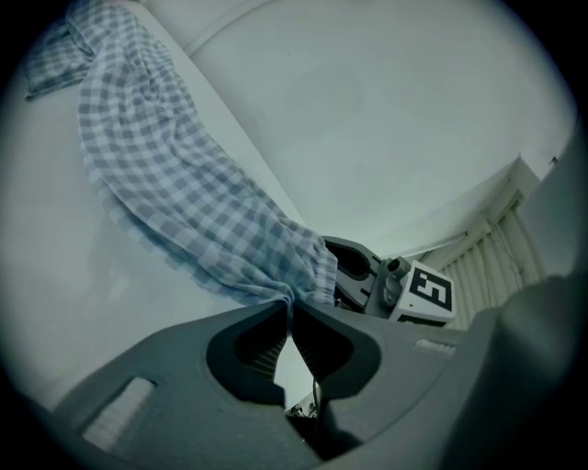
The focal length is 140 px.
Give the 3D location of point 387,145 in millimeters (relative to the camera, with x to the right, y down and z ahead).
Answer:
(366, -337, 413)

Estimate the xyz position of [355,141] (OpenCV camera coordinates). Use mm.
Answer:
(228, -329, 416)

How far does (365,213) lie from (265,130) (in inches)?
26.68

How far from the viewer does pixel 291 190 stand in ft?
1.991

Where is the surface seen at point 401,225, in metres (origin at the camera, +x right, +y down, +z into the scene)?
(0.832, -0.063, 0.880)

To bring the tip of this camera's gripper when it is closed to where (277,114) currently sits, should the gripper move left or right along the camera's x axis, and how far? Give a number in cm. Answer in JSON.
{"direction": "left", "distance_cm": 4.7}

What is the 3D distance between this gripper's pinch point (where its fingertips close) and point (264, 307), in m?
0.032

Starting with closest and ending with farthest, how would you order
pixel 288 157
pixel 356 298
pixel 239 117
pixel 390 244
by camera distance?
pixel 356 298
pixel 239 117
pixel 288 157
pixel 390 244

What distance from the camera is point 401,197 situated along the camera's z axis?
64.0cm

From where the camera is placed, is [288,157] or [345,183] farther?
[345,183]

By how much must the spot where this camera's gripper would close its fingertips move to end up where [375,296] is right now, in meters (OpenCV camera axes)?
(0.084, 0.014, 0.020)

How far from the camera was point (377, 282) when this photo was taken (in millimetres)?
143

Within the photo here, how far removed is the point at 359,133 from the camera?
0.389 meters

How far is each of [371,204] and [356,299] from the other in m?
0.715

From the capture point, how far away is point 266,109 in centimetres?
33.0

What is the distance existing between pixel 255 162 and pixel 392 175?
59.4 cm

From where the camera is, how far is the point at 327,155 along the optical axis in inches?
18.34

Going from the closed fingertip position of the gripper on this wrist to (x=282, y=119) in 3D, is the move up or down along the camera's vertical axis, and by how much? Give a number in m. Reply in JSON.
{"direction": "up", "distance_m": 0.406}

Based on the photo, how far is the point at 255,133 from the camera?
388mm

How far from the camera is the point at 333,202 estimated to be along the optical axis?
68.7 cm

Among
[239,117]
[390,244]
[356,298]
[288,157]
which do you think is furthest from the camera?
[390,244]

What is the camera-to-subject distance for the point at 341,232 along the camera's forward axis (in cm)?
95.8

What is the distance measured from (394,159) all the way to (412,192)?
28.8 cm

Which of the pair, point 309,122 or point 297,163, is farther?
point 297,163

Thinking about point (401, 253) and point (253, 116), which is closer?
point (253, 116)

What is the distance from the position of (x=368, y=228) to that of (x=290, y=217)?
69.7 centimetres

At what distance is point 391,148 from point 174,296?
71.6 centimetres
